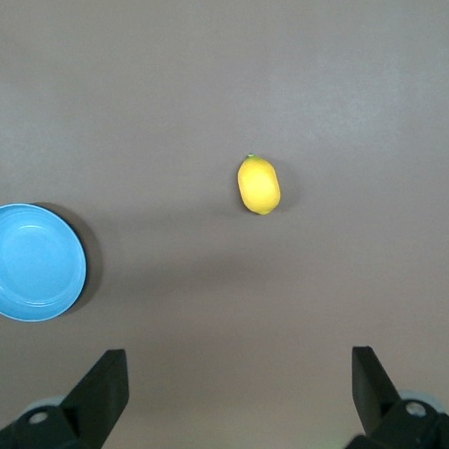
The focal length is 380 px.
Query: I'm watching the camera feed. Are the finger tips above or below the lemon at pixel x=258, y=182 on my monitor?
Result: In the frame, the finger tips are below the lemon at pixel x=258, y=182.
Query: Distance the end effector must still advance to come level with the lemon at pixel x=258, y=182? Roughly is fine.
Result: Close to 40 centimetres.
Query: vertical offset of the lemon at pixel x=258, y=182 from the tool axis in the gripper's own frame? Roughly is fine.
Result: You'd move 6 centimetres up.
